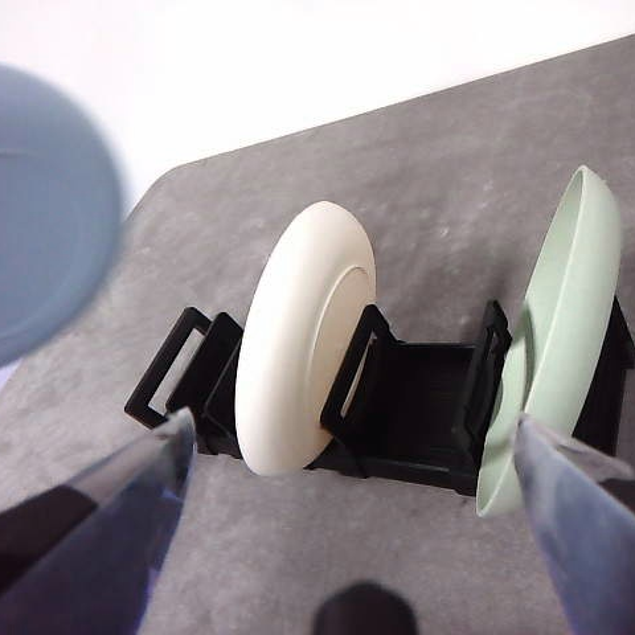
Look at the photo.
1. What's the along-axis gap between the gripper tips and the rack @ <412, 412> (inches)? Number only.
11.6
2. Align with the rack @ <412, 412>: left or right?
right
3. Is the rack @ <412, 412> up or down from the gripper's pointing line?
down
